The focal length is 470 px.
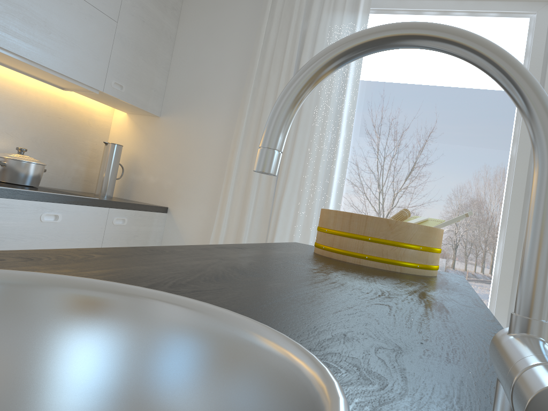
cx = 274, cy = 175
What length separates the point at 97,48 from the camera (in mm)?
2631

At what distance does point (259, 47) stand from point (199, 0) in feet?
2.12

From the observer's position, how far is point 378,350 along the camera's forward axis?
0.42 metres

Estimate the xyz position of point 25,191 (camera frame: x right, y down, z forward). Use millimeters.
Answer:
(-1084, 71, 2066)

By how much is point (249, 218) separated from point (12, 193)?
131cm

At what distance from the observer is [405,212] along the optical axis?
1626mm

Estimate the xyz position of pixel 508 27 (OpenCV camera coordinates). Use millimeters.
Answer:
(1346, -849, 2716)

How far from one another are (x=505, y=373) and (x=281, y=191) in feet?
8.67

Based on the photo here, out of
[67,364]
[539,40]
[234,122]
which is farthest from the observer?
[234,122]

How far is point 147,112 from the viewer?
10.4 ft

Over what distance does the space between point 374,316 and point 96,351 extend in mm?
321

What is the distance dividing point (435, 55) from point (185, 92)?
1.63 metres

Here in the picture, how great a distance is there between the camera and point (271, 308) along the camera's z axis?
0.52 metres

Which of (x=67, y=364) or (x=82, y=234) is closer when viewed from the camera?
(x=67, y=364)

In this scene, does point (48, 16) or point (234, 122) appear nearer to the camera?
point (48, 16)

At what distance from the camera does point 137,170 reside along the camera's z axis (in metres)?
3.29

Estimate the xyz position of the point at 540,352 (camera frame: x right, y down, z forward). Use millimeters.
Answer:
(99, 66, 176)

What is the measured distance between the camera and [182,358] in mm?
450

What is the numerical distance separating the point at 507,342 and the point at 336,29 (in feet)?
9.33

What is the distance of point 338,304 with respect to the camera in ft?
2.03

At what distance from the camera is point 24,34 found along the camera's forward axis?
218cm

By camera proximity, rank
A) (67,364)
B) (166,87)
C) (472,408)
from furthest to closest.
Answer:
(166,87)
(67,364)
(472,408)

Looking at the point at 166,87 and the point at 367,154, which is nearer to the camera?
the point at 367,154
